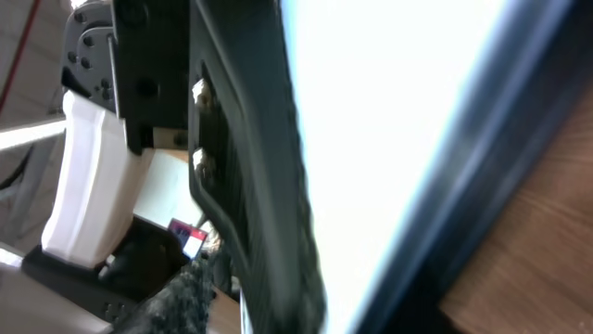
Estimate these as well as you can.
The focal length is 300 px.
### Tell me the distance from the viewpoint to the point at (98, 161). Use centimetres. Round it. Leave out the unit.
23

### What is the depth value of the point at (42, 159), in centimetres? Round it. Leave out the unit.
335

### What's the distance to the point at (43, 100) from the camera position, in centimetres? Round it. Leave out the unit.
317

